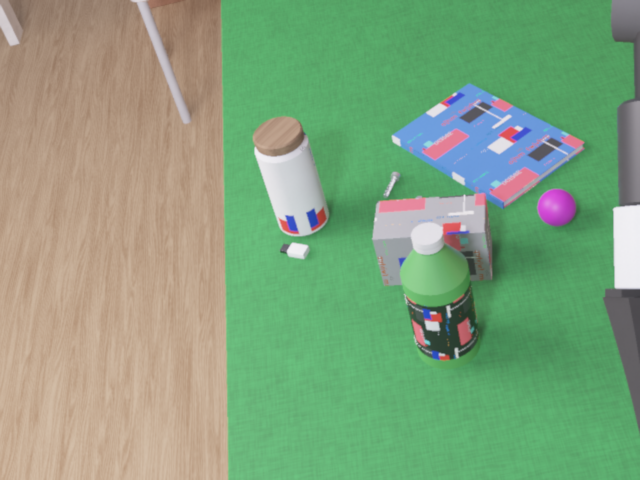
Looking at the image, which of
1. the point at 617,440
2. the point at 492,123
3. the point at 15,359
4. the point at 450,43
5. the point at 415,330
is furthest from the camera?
the point at 15,359

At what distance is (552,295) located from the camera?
109.3 cm

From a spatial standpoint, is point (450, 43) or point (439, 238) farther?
point (450, 43)

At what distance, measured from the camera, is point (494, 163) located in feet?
4.101

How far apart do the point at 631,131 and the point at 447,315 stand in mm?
347

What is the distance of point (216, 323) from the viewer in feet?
8.179

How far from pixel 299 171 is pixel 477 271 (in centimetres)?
23.4

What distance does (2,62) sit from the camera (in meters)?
3.655

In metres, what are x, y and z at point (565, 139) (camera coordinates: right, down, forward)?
(0.303, -0.124, 1.254)

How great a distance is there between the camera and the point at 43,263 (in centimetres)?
279.9

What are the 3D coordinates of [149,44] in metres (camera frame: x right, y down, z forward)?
(-0.592, -0.679, 3.523)

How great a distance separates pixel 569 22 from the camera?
1447 mm

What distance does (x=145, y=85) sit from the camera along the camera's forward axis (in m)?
3.340

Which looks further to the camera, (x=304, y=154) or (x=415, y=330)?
(x=304, y=154)

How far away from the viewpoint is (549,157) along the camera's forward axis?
48.67 inches

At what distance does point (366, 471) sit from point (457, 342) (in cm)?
15.8

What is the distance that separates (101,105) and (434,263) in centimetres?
252.4
